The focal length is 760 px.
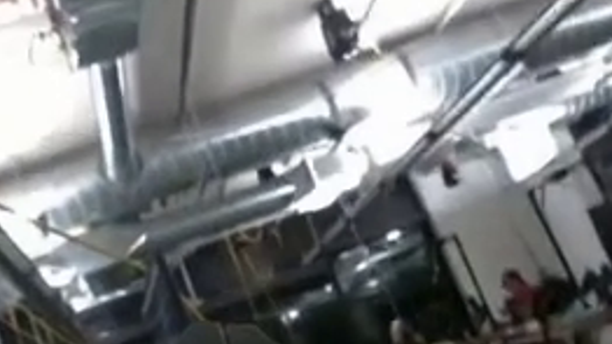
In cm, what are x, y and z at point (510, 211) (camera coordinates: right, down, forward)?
(144.9, 30.4, 590.6)

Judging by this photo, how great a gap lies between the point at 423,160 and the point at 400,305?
1.118 meters

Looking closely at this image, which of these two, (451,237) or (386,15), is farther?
(451,237)

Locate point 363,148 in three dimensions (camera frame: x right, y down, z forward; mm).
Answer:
(392, -163, 5804)

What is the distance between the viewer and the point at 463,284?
5.765 m

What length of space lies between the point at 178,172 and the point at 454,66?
1899mm

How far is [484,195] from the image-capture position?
594.6 centimetres

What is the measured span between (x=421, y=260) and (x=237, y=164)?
5.162 ft

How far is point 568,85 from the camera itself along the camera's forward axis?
5925 mm

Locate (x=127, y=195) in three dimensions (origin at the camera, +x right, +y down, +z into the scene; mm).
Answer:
(-1234, 160, 5111)

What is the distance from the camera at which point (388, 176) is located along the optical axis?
600.0 cm

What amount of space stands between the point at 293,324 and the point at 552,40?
8.426 feet

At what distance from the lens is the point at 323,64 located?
15.681 ft

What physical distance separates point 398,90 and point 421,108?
344 mm

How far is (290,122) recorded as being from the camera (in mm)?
5079

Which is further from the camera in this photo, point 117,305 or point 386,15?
point 117,305

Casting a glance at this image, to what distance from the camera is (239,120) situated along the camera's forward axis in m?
4.971

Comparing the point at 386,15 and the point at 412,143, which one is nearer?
the point at 386,15

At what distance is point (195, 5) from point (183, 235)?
232.9 centimetres

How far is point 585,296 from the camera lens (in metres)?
5.523

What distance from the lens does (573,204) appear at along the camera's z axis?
5744mm
